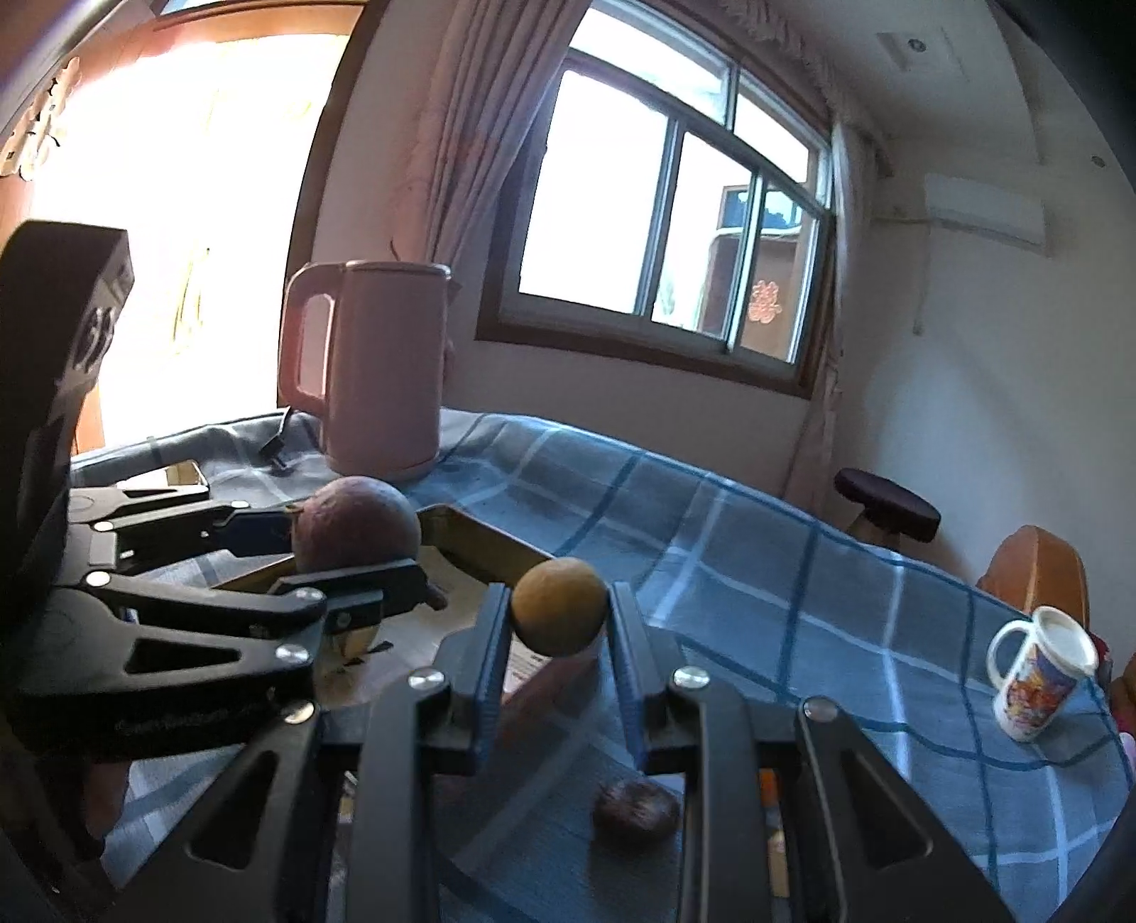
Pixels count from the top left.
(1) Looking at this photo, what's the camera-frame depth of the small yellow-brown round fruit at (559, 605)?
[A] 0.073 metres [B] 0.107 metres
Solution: [B]
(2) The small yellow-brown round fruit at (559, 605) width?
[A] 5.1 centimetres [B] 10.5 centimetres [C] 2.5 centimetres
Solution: [C]
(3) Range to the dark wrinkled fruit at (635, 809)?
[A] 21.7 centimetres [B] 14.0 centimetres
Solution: [B]
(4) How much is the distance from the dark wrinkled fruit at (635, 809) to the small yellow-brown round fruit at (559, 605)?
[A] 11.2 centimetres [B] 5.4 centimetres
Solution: [A]
